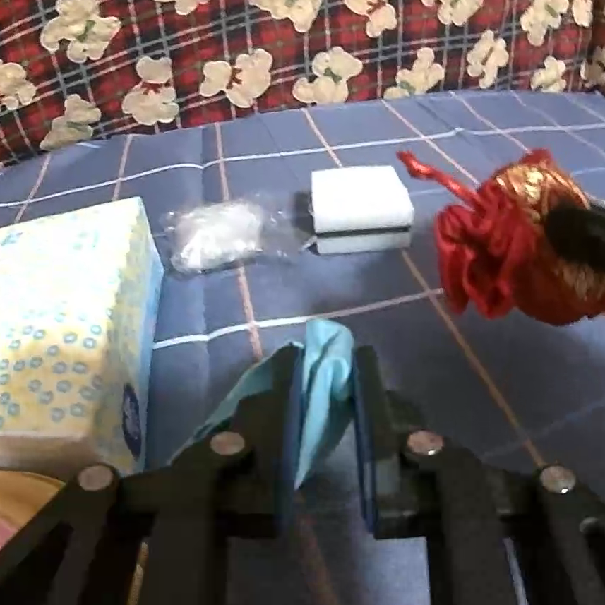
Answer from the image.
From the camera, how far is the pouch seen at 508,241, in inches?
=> 4.8 in
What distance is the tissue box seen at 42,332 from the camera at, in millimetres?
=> 124 mm
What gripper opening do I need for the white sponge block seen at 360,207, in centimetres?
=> 5.7 cm
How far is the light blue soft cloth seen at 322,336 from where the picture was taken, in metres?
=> 0.121 m
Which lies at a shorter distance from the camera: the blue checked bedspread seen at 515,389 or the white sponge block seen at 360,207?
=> the blue checked bedspread
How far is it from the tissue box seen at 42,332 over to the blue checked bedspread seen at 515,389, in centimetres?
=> 18.8 cm
